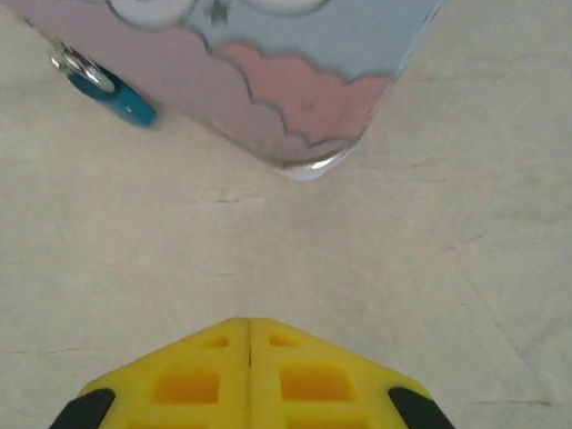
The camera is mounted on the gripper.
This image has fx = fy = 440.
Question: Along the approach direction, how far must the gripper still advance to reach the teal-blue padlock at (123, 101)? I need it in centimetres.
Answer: ~7.2 centimetres

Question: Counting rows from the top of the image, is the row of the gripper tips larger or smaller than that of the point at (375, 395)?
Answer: Smaller

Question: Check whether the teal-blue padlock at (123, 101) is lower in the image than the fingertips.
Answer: No

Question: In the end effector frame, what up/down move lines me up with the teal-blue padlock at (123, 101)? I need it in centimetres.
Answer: 3.1 centimetres up

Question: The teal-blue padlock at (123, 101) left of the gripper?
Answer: Yes

